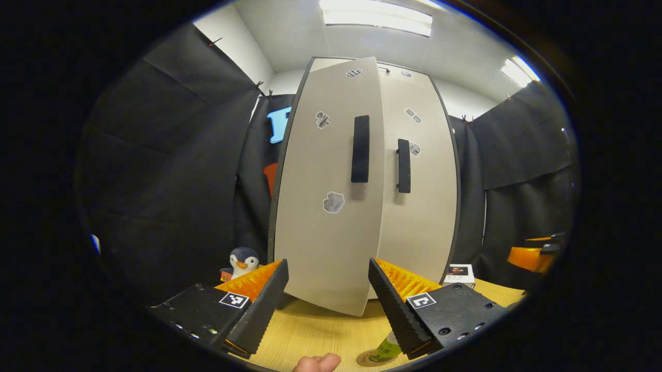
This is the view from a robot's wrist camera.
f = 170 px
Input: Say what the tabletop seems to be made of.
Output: It seems to be made of light-coloured wood.
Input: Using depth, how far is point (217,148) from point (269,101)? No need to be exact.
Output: 627 millimetres
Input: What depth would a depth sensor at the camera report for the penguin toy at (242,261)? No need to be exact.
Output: 452 millimetres
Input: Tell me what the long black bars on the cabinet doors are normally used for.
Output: They are handles for pulling the doors open.
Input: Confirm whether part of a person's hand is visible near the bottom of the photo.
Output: Yes, part of a hand is visible at the bottom.
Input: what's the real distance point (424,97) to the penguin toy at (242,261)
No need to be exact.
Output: 909 millimetres
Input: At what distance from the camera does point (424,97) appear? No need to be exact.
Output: 451 millimetres
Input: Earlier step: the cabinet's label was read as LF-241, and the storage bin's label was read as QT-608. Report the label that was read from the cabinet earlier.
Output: LF-241
